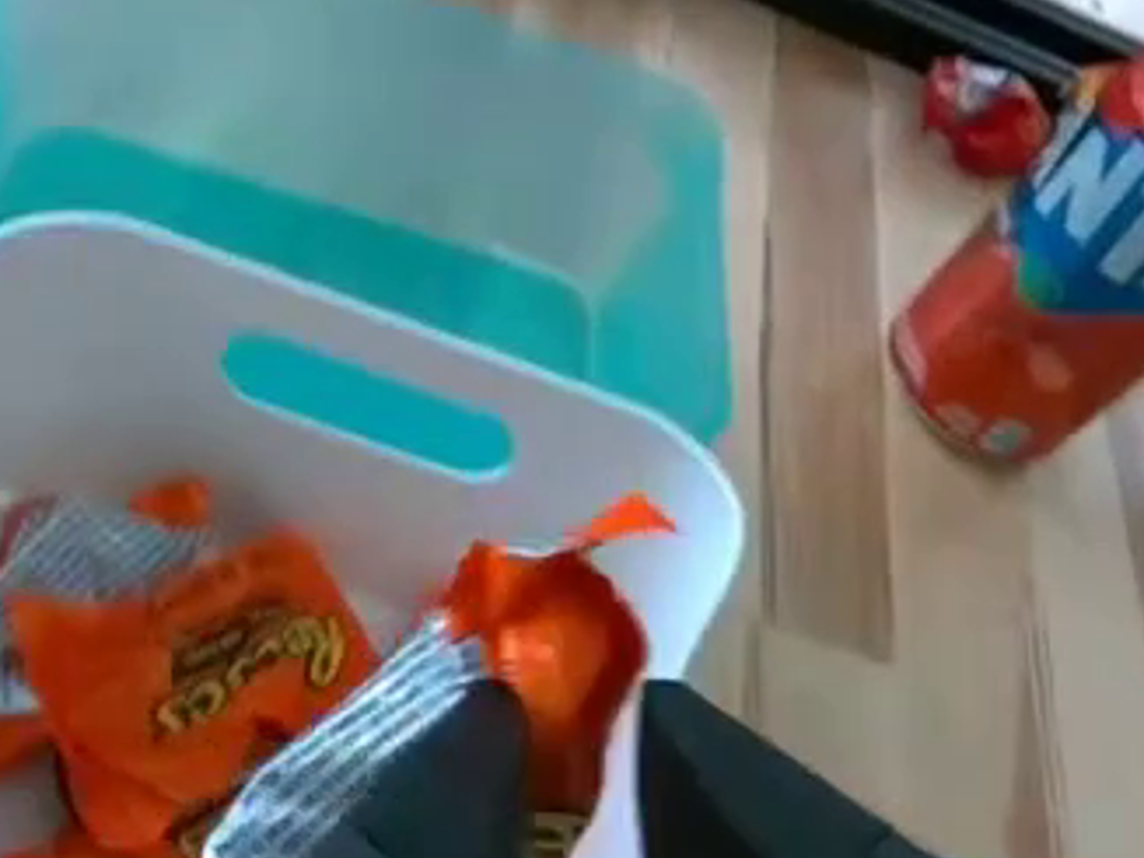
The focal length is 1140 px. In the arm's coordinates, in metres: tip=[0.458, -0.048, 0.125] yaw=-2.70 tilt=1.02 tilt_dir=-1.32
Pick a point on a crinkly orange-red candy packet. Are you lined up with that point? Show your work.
Crinkly orange-red candy packet: pixel (544, 607)
Going straight down, the gripper lands at: (591, 740)
Error right in the image ≈ -0.006 m
Error up in the image ≈ 0.011 m
Image right, in the arm's axes = (cos(yaw), sin(yaw)) = (cos(-2.70), sin(-2.70)) = (-0.904, -0.427)
Image up, in the arm's axes = (-sin(yaw), cos(yaw)) = (0.427, -0.904)
Move = error right · image right + error up · image up = -0.006 · (-0.904, -0.427) + 0.011 · (0.427, -0.904) = (0.010, -0.007) m
Target = tip + move = (0.458, -0.048) + (0.010, -0.007) = (0.468, -0.055) m
Distance to move = √(0.010² + (-0.007)²) = 0.012 m
Lined up (within 0.02 m)? 0.012 < 0.02, so yes
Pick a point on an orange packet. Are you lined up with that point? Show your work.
Orange packet: pixel (187, 674)
Going straight down, the gripper lands at: (591, 740)
Error right in the image ≈ -0.037 m
Error up in the image ≈ 0.054 m
Image right, in the arm's axes = (cos(yaw), sin(yaw)) = (cos(-2.70), sin(-2.70)) = (-0.904, -0.427)
Image up, in the arm's axes = (-sin(yaw), cos(yaw)) = (0.427, -0.904)
Move = error right · image right + error up · image up = -0.037 · (-0.904, -0.427) + 0.054 · (0.427, -0.904) = (0.057, -0.033) m
Target = tip + move = (0.458, -0.048) + (0.057, -0.033) = (0.515, -0.081) m
Distance to move = √(0.057² + (-0.033)²) = 0.066 m
Lined up (within 0.02 m)? 0.066 ≥ 0.02, so no
